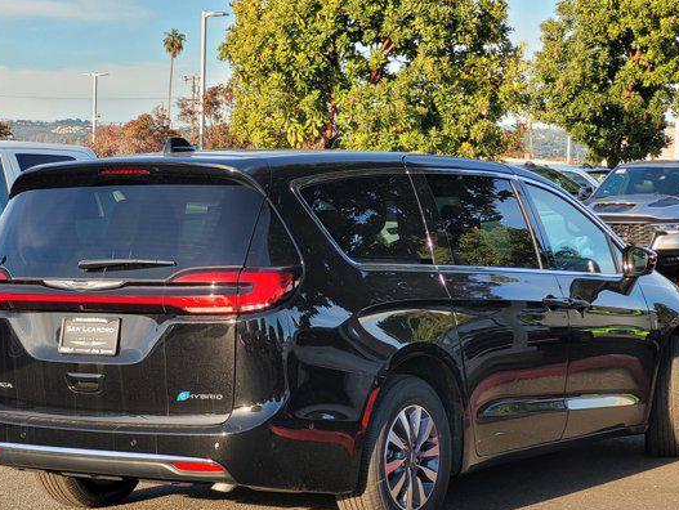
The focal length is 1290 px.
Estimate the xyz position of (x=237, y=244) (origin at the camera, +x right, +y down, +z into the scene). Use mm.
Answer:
(-431, -46, 5483)

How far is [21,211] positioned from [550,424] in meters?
2.99

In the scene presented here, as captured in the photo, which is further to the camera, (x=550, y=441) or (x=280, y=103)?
(x=280, y=103)

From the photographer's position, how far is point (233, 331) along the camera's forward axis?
5367 mm

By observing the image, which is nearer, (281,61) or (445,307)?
(445,307)

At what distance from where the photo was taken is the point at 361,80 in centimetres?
3143

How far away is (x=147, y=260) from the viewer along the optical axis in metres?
5.56

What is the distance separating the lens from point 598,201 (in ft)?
62.6

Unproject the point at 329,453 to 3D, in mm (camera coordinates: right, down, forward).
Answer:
(-44, 856, 5560)

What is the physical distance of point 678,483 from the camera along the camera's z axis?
7387 mm

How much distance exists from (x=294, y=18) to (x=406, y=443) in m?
26.3

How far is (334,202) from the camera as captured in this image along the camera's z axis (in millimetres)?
5943

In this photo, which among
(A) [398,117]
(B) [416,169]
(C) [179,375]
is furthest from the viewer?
(A) [398,117]

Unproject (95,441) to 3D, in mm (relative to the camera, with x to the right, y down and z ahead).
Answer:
(-1046, 800, 5553)

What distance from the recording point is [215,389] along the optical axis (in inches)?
213

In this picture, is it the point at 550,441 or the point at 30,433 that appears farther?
the point at 550,441

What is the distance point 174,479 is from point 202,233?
1.05 metres

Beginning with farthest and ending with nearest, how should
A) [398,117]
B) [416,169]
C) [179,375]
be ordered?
[398,117]
[416,169]
[179,375]

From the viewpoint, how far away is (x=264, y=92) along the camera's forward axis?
32.1 m

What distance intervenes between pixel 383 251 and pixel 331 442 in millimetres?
998

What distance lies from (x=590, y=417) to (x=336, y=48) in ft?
82.3

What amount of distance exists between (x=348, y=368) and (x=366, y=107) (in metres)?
25.1

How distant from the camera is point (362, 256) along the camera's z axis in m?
5.92
